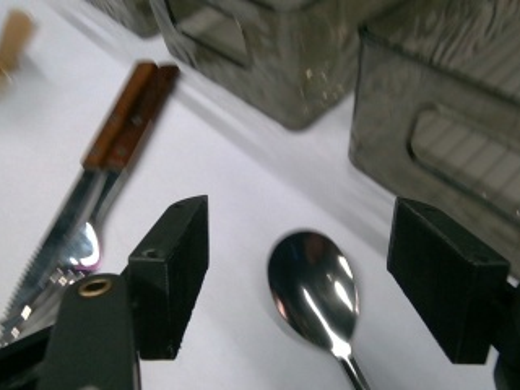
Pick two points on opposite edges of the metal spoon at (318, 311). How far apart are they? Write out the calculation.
Physical span ≈ 3.2 cm
Edges: (281, 315), (357, 307)
Apparent span = √((357 - 281)² + (315 - 307)²) = 76 px
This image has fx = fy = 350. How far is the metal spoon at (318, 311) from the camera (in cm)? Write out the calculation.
Distance from the camera = focal length · physical span / apparent span = 350 · 3.2 / 76 = 14.7 cm
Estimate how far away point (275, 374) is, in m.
0.141
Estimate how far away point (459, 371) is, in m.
0.132
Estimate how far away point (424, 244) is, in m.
0.084
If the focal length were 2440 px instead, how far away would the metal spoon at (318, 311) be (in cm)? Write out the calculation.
Distance from the camera = focal length · physical span / apparent span = 2440 · 3.2 / 76 = 102.7 cm
